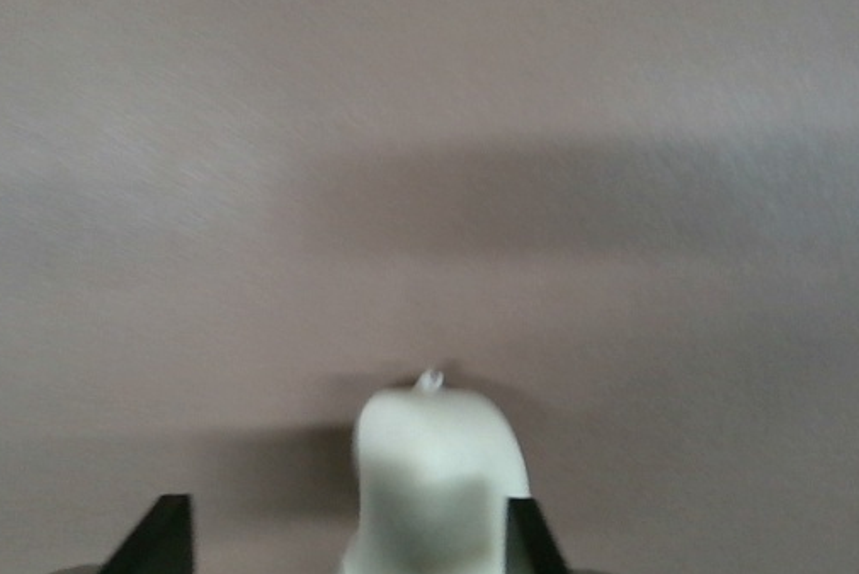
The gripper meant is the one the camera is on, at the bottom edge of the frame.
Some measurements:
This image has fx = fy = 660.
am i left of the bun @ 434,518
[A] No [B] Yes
[B]
